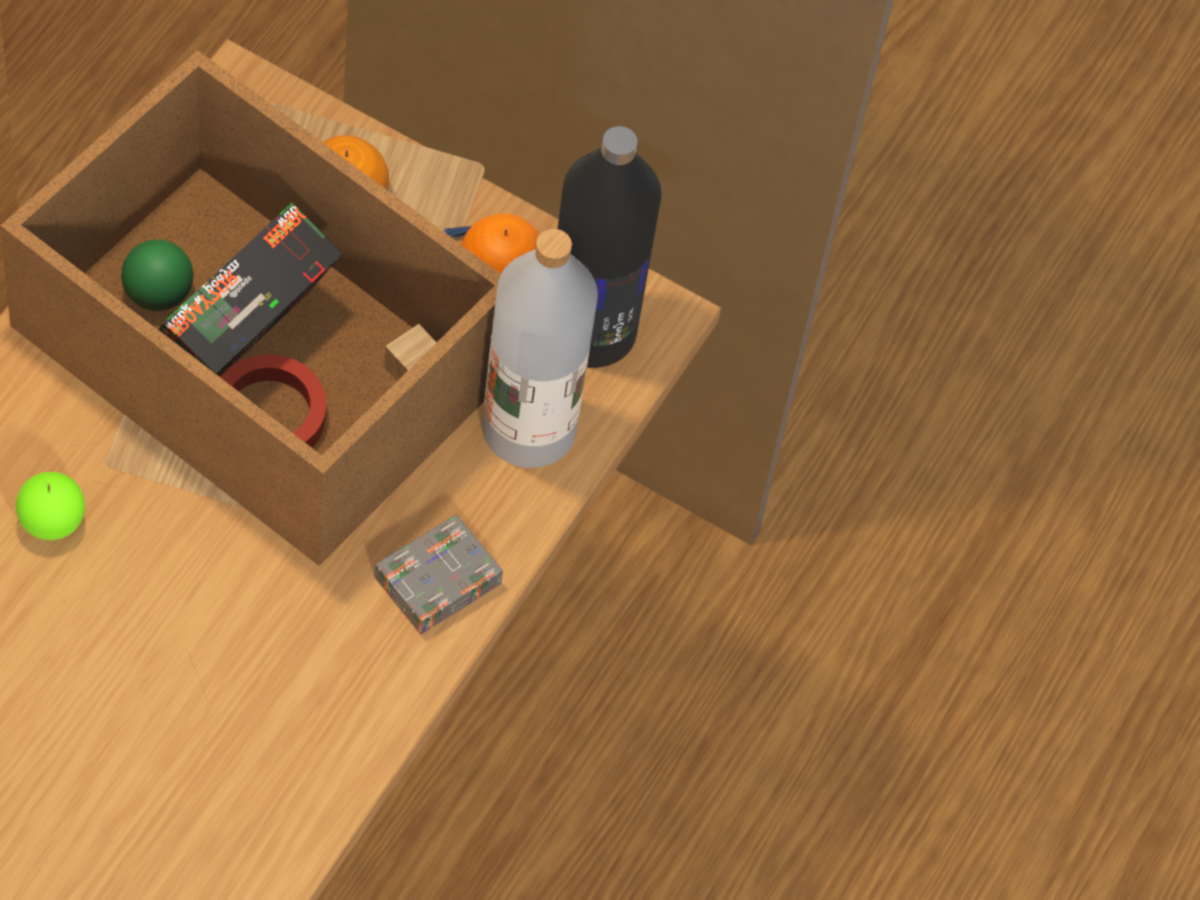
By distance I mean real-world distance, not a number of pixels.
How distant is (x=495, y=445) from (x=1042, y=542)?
117.5 cm

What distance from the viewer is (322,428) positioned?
3.449 metres

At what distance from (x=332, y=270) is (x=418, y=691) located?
446 millimetres

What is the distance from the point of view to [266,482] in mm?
3340

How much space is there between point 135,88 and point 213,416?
4.672 feet

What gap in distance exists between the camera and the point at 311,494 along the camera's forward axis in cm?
329.1

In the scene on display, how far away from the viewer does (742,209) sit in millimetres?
3882

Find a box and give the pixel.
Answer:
(252, 291)

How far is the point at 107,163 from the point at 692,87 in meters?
0.651

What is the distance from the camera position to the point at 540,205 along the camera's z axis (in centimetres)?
408.6

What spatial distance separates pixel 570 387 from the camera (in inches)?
132.11

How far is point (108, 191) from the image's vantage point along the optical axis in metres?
3.453

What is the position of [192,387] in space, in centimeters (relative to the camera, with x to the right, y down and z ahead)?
(-35.8, -5.5, 330.4)

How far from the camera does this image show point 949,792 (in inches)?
168.16

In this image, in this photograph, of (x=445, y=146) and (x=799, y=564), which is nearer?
(x=445, y=146)

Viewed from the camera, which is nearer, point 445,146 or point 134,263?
point 134,263

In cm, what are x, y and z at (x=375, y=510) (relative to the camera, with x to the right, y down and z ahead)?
(-20.4, 5.5, 342.4)

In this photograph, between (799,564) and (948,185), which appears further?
(948,185)
